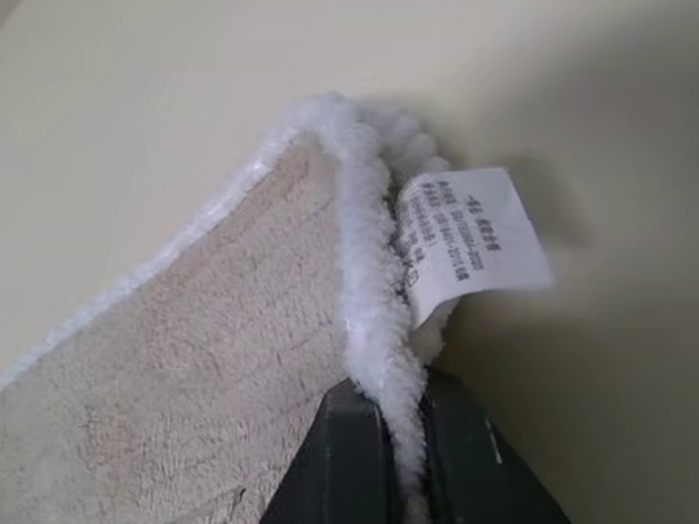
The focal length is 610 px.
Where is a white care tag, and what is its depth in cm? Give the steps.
Position in the image: (468, 233)
Endpoints: (404, 259), (527, 215)
Apparent size = √((527 - 404)² + (259 - 215)²) = 131 px
Physical size ≈ 1.9 cm
Depth = focal length × physical size / apparent size = 610 × 1.9 / 131 = 8.8 cm
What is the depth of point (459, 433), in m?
0.07
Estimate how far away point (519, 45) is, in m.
0.10
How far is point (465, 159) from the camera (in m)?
0.10
